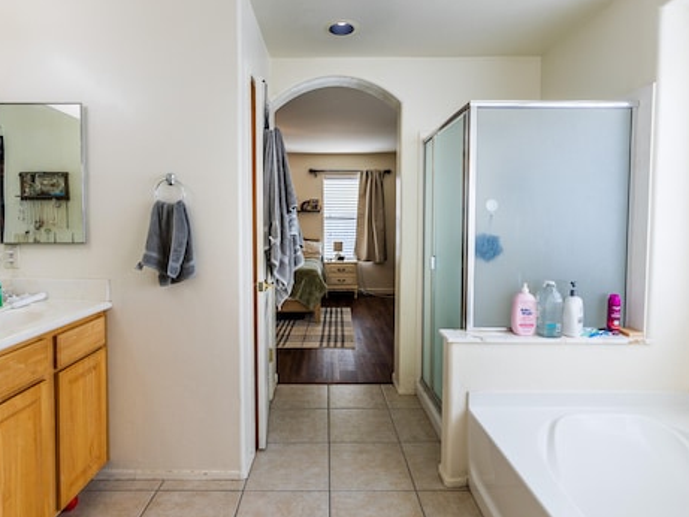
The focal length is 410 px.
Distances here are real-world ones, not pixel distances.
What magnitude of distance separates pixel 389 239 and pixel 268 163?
511cm

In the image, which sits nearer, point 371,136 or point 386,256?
point 371,136

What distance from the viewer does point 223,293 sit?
1965 millimetres

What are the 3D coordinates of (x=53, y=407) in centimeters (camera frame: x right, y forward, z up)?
(-114, 158, -58)

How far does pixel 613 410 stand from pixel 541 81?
218 centimetres

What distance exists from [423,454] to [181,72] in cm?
234

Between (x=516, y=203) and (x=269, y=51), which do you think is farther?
(x=269, y=51)

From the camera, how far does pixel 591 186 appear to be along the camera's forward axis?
6.79ft

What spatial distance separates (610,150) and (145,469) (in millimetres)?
2782

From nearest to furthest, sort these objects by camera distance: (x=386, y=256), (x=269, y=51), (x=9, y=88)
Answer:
1. (x=9, y=88)
2. (x=269, y=51)
3. (x=386, y=256)

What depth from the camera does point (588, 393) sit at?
78.6 inches

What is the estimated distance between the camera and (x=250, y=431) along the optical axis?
2.18m

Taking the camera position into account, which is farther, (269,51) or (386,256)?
(386,256)

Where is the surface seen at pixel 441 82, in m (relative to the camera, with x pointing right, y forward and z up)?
(0.69, 2.91, 1.27)

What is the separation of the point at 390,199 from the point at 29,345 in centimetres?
634

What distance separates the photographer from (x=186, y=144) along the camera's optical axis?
1894 mm

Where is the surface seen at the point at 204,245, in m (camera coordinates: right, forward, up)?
(-0.68, 1.94, 0.06)

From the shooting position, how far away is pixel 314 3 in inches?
82.9

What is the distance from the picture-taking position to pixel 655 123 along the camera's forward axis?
6.27 feet

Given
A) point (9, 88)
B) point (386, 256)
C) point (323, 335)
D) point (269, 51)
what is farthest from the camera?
point (386, 256)

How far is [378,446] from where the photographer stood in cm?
239

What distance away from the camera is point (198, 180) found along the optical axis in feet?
6.27

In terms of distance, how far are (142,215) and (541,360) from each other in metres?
2.02
